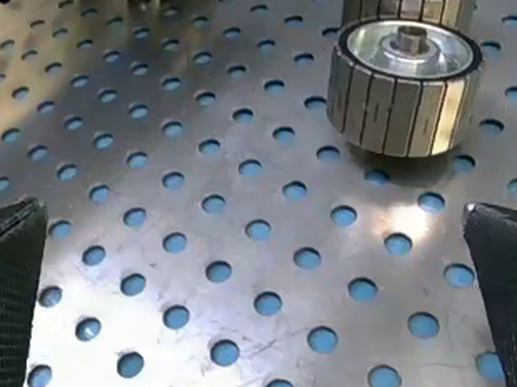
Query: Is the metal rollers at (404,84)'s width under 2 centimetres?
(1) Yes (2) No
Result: 2
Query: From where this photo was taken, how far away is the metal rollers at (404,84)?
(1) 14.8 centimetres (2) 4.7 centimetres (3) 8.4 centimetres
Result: 1
